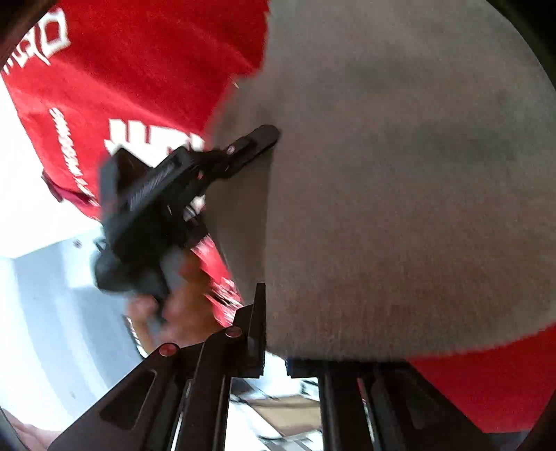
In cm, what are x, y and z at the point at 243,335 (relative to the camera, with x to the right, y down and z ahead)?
(-1.3, 4.0, 7.7)

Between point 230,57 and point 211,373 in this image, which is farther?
point 230,57

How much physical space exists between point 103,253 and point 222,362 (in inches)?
4.47

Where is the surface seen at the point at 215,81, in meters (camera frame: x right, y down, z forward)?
(-0.083, -0.214, 0.235)

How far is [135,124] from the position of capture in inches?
12.31

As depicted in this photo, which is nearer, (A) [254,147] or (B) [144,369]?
(B) [144,369]

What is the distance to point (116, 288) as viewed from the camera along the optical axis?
0.360 ft

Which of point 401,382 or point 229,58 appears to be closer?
point 401,382

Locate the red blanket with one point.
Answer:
(146, 69)

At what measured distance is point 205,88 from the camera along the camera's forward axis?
0.243 m

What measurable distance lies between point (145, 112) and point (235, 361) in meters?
0.391

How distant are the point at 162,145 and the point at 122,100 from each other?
153mm

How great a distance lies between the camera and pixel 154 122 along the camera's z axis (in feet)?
1.040

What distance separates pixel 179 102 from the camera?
260mm

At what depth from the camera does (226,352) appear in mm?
69

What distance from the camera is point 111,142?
13.40 inches

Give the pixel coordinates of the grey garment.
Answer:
[400, 194]

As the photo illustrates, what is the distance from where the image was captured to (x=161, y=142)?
1.223 feet

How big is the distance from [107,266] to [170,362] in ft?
0.299
